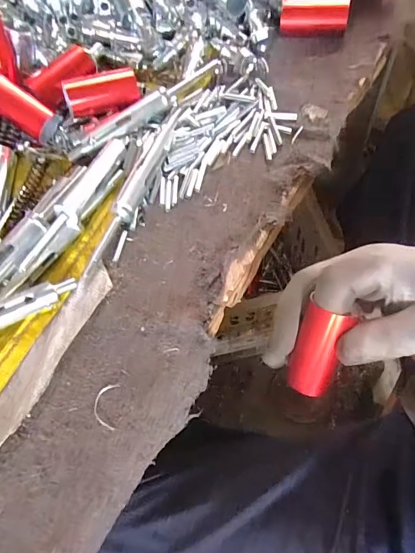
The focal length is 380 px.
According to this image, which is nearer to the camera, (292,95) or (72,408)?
(72,408)

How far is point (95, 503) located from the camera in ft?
0.73

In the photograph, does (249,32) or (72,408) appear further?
(249,32)

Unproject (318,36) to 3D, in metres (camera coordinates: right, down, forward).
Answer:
(0.107, -0.230, 0.388)

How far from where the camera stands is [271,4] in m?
0.40

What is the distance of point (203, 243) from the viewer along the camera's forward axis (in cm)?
30.1

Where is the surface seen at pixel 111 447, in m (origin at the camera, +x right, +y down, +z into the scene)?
(-0.062, 0.110, 0.239)

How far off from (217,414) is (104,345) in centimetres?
57.4

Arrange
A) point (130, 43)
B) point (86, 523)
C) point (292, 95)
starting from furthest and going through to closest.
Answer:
point (130, 43) > point (292, 95) > point (86, 523)

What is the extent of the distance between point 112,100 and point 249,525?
391 mm

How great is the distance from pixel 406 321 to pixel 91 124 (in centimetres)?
30.2

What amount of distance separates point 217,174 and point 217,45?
15.2 centimetres

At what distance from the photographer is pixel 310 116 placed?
34.7 cm

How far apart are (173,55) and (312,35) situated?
0.14 m

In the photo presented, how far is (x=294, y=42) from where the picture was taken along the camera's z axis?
39.6cm

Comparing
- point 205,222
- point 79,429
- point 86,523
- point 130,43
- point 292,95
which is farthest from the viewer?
point 130,43

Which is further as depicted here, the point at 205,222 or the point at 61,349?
the point at 205,222

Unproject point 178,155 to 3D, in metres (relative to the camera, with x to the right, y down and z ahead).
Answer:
(-0.025, -0.103, 0.341)

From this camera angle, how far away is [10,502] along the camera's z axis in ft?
0.75

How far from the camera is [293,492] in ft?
1.10

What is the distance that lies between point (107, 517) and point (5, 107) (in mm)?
325

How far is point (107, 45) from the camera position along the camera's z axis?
40.0cm

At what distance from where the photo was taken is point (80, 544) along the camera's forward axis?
8.54 inches
